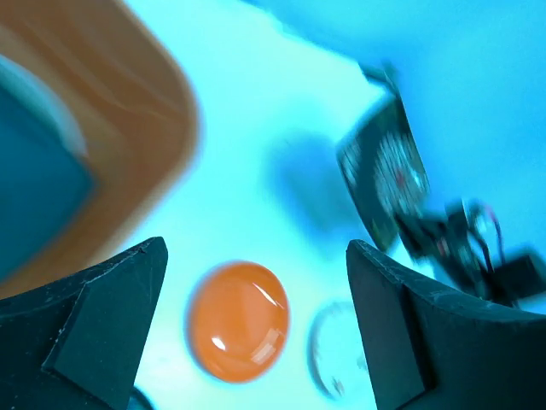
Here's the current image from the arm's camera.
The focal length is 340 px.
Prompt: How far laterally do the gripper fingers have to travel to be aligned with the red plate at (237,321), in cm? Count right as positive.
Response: -3.3

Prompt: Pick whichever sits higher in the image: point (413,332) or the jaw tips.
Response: The jaw tips

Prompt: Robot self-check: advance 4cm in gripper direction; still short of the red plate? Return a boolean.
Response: True

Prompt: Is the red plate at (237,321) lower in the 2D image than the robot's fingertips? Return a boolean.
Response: True

